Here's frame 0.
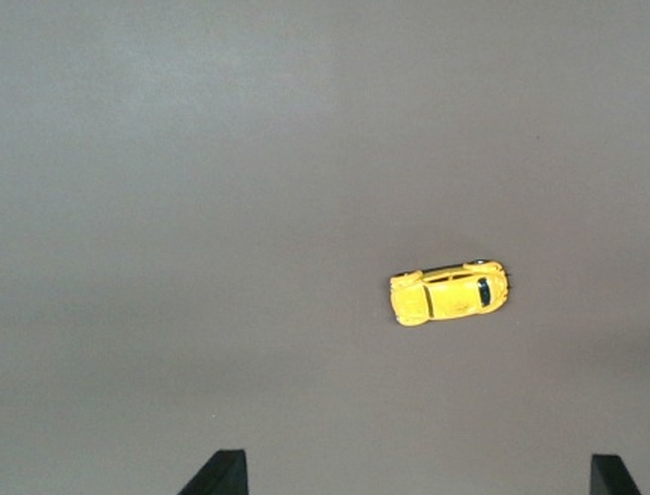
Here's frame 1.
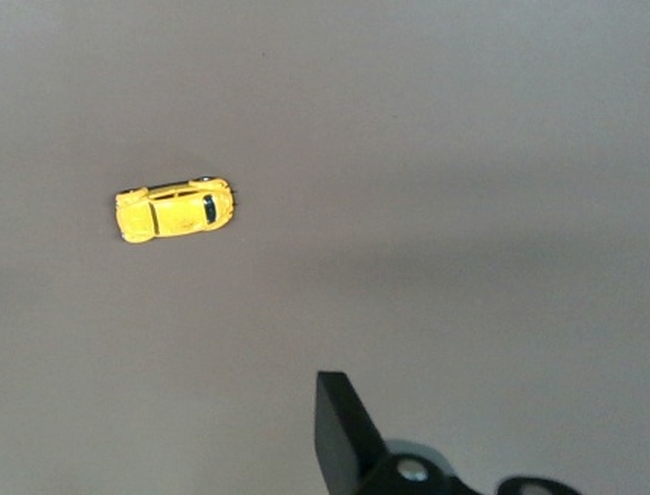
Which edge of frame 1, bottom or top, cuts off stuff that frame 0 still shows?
Top

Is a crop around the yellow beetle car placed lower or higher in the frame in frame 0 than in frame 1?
Lower

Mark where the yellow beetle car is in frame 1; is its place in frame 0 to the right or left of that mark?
Right

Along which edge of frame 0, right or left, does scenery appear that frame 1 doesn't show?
Left

